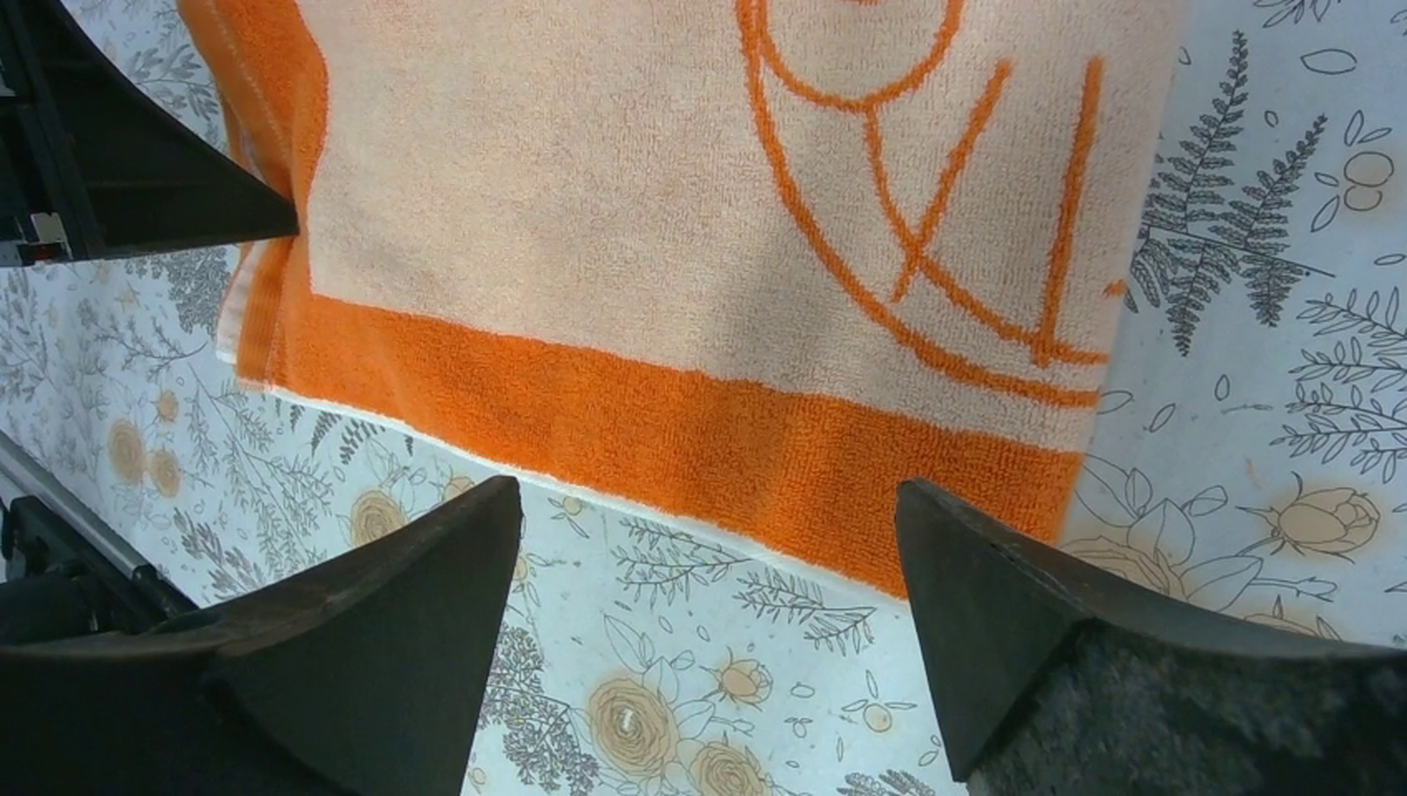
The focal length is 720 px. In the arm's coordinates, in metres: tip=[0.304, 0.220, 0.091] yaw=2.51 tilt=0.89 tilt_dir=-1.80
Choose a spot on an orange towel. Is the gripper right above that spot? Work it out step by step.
Orange towel: pixel (705, 261)
Where the gripper would land: (809, 448)
Error right in the image ≈ -0.034 m
Error up in the image ≈ 0.055 m
Image right, in the arm's axes = (cos(yaw), sin(yaw)) = (cos(2.51), sin(2.51)) = (-0.807, 0.590)
Image up, in the arm's axes = (-sin(yaw), cos(yaw)) = (-0.590, -0.807)
Move = error right · image right + error up · image up = -0.034 · (-0.807, 0.590) + 0.055 · (-0.590, -0.807) = (-0.005, -0.064) m
Target = tip + move = (0.304, 0.220) + (-0.005, -0.064) = (0.299, 0.156) m
Distance to move = √((-0.005)² + (-0.064)²) = 0.064 m
Lined up (within 0.02 m)? 0.064 ≥ 0.02, so no
